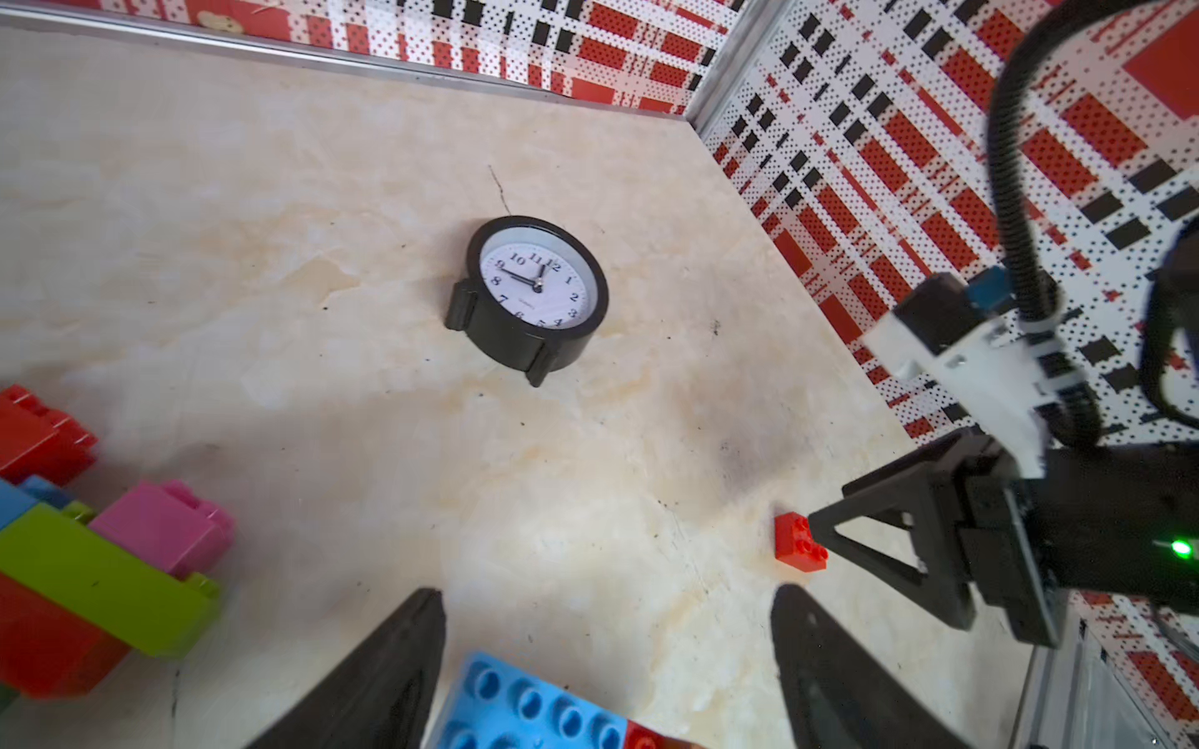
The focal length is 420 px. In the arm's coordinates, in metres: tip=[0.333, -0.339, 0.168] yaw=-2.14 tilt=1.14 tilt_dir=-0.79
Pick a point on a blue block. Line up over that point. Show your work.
Blue block: pixel (506, 711)
Going straight down, the gripper lands at: (470, 653)
Gap right in the image ≈ 0.000 m
Gap up in the image ≈ -0.019 m
Image right, in the arm's axes = (cos(yaw), sin(yaw)) = (cos(-2.14), sin(-2.14)) = (-0.539, -0.842)
Image up, in the arm's axes = (-sin(yaw), cos(yaw)) = (0.842, -0.539)
Move = gap right × image right + gap up × image up = 0.000 × (-0.539, -0.842) + (-0.019) × (0.842, -0.539) = (-0.016, 0.010) m
New position = tip + move = (0.333, -0.339) + (-0.016, 0.010) = (0.317, -0.329) m
Length of the move = √((-0.016)² + 0.010²) = 0.019 m
Lined up before the move (within 0.02 m)? 0.019 < 0.02, so yes
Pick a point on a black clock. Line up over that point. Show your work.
Black clock: pixel (531, 294)
Going straight down, the gripper lands at: (470, 653)
Gap right in the image ≈ 0.000 m
Gap up in the image ≈ 0.202 m
Image right, in the arm's axes = (cos(yaw), sin(yaw)) = (cos(-2.14), sin(-2.14)) = (-0.539, -0.842)
Image up, in the arm's axes = (-sin(yaw), cos(yaw)) = (0.842, -0.539)
Move = gap right × image right + gap up × image up = 0.000 × (-0.539, -0.842) + 0.202 × (0.842, -0.539) = (0.170, -0.109) m
New position = tip + move = (0.333, -0.339) + (0.170, -0.109) = (0.503, -0.448) m
Length of the move = √(0.170² + (-0.109)²) = 0.202 m
Lined up before the move (within 0.02 m)? 0.202 ≥ 0.02, so no
